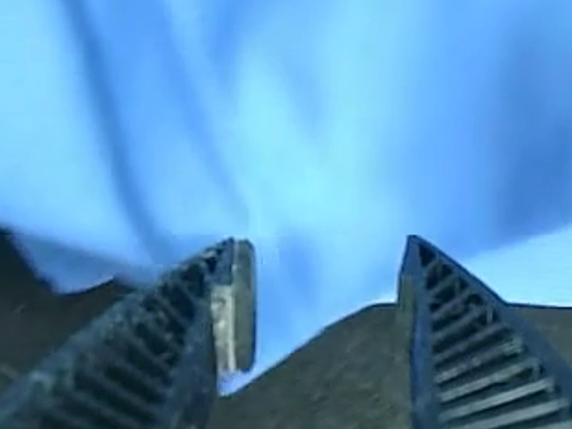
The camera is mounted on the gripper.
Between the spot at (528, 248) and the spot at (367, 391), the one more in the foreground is the spot at (528, 248).
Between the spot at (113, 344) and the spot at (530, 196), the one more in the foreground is the spot at (113, 344).
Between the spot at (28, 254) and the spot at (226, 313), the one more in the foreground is the spot at (226, 313).
